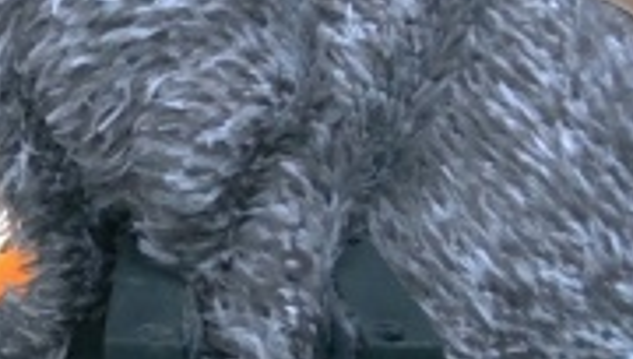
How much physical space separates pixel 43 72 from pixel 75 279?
0.080ft

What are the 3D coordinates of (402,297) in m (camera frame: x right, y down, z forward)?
(0.009, 0.013, 0.085)

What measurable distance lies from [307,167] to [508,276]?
0.036 m

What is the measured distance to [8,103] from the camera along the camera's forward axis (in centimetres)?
8.1

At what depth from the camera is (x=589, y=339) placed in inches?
4.19

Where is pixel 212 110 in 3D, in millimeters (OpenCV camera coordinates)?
(-11, -7, 82)

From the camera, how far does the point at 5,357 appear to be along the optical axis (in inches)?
3.26

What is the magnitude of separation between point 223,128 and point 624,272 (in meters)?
0.060

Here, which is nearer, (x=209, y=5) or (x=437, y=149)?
(x=209, y=5)

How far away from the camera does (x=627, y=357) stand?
106mm

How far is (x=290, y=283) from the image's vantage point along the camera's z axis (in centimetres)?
8.3

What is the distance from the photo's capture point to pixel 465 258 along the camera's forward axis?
0.107 metres

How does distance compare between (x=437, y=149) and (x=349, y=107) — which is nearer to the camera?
(x=349, y=107)

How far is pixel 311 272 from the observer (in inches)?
3.31

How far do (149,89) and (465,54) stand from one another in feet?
0.172

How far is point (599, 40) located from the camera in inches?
4.87

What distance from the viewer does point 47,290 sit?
0.085 meters

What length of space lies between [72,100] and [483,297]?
0.060m

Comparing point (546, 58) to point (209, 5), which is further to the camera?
point (546, 58)

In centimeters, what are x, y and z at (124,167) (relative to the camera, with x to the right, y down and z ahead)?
(-2.1, -0.1, 8.1)

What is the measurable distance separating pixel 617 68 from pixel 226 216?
0.069m
